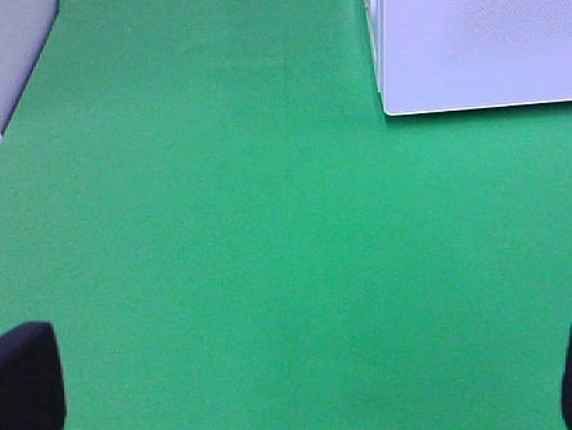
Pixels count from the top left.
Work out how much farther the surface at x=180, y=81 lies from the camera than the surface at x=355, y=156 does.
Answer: 9.4 centimetres more distance.
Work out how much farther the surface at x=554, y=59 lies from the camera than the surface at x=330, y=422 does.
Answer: 11.7 centimetres more distance.
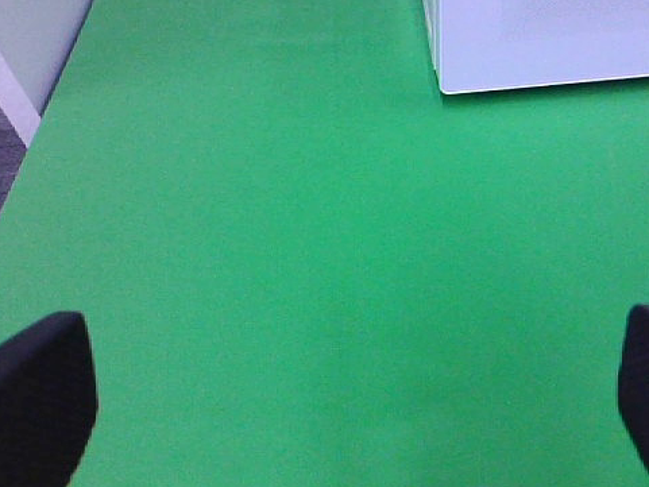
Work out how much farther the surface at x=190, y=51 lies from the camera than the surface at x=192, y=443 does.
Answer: 22.6 centimetres more distance.
